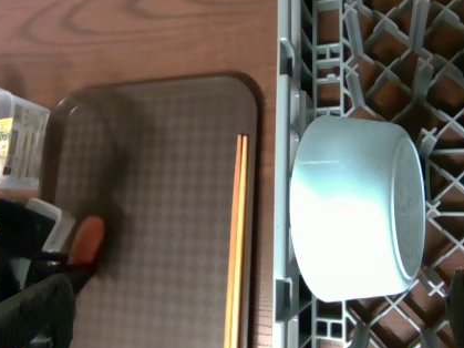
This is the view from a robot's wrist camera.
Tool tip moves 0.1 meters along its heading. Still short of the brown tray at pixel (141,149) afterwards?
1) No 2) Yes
2
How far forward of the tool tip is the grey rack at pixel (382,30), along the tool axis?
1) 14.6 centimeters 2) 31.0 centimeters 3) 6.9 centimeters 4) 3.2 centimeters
2
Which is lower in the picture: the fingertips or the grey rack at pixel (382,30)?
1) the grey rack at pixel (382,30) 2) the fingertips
2
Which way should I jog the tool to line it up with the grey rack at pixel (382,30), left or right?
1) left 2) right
2
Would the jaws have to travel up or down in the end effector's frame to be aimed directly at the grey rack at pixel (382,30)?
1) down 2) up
2
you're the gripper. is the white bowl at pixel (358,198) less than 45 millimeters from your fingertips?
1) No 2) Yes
1
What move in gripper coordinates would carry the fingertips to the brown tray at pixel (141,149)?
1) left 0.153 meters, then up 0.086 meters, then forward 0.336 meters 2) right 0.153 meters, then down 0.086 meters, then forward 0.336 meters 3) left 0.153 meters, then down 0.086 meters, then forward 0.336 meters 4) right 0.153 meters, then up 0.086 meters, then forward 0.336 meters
3
